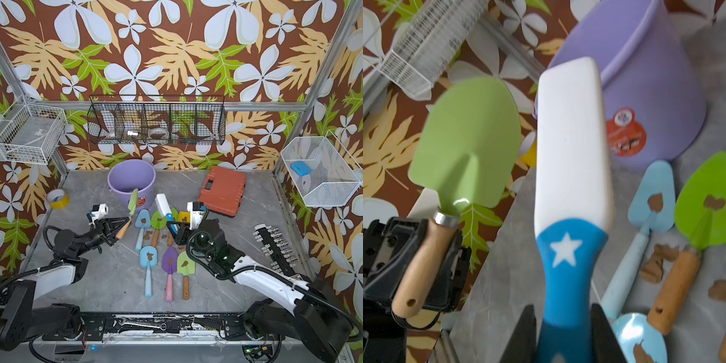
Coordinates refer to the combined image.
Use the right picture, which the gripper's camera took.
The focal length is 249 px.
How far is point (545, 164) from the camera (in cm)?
11.2
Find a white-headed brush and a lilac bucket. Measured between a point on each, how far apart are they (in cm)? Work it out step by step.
White-headed brush: pixel (570, 141), depth ≈ 11.2 cm
Lilac bucket: pixel (646, 83), depth ≈ 27.7 cm
Gap in the image plane ≈ 12.4 cm
Depth gap = 27.7 − 11.2 = 16.5 cm
Straight-line distance = √(gap in the image plane² + depth gap²) = √(12.4² + 16.5²) = 20.6 cm
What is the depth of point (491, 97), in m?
0.19
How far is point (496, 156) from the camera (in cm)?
20.3
